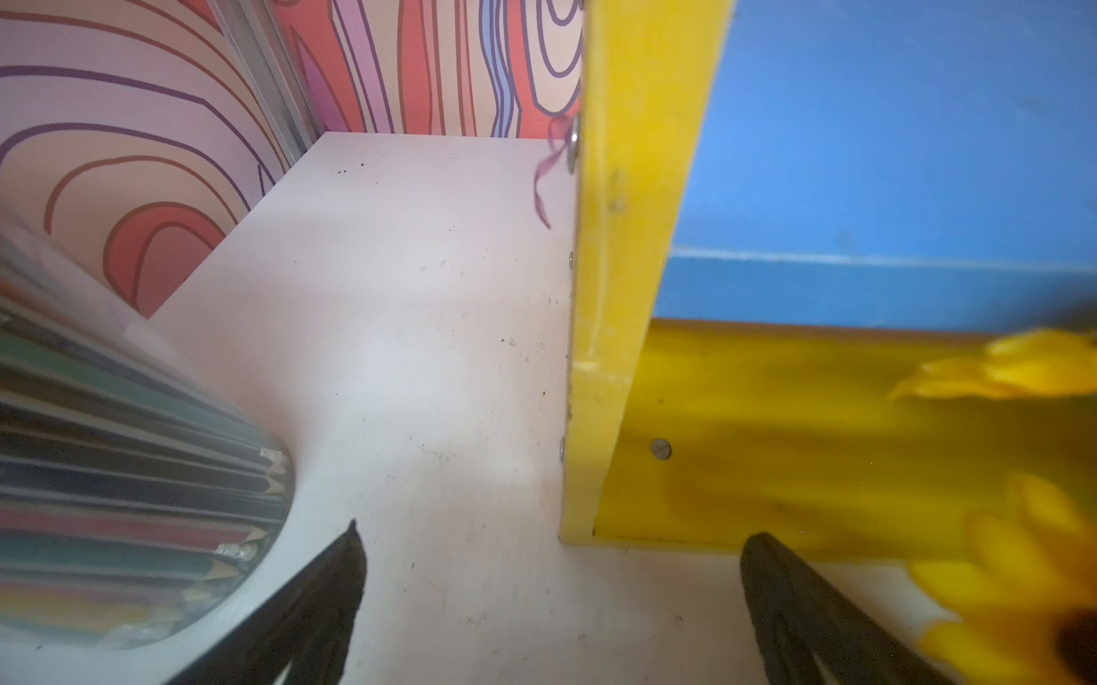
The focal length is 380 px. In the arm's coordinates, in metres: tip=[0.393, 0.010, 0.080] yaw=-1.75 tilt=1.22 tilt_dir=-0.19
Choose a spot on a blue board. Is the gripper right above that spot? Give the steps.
Blue board: pixel (889, 198)
Going straight down, the gripper lands at: (548, 609)
Offset right in the image ≈ 0.050 m
Offset up in the image ≈ 0.025 m
Image right, in the arm's axes = (cos(yaw), sin(yaw)) = (cos(-1.75), sin(-1.75)) = (-0.178, -0.984)
Image up, in the arm's axes = (-sin(yaw), cos(yaw)) = (0.984, -0.178)
Move = offset right × image right + offset up × image up = 0.050 × (-0.178, -0.984) + 0.025 × (0.984, -0.178) = (0.016, -0.054) m
Target = tip + move = (0.393, 0.010) + (0.016, -0.054) = (0.409, -0.044) m
Length of the move = √(0.016² + (-0.054)²) = 0.056 m
Lined up (within 0.02 m)? 0.056 ≥ 0.02, so no
